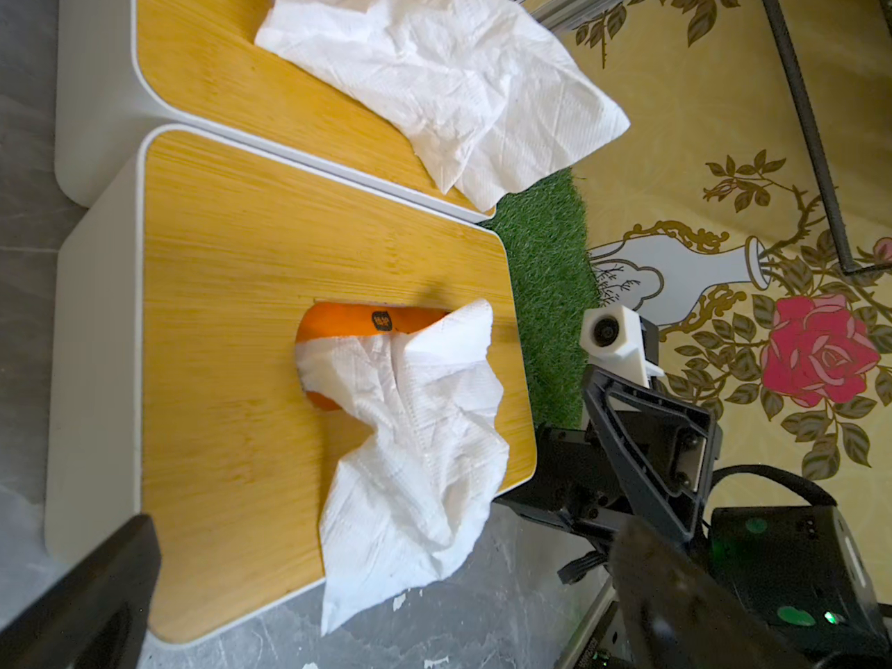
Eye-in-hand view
Relative to the camera, the white tissue paper seen at x=414, y=487 sits at a depth of 0.154 m.
To line up with the white tissue paper seen at x=414, y=487, the gripper must shift right.
